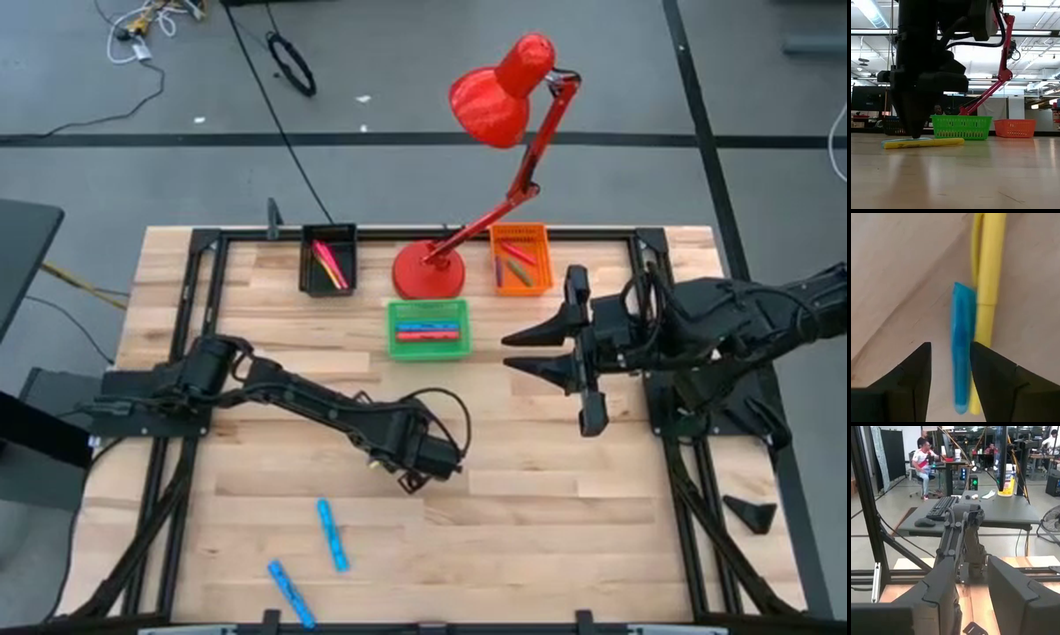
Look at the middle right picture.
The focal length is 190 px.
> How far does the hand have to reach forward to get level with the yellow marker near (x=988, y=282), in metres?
0.013 metres
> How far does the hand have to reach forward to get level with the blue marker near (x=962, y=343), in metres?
0.013 metres
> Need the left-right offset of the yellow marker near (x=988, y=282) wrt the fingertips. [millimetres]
21 millimetres right
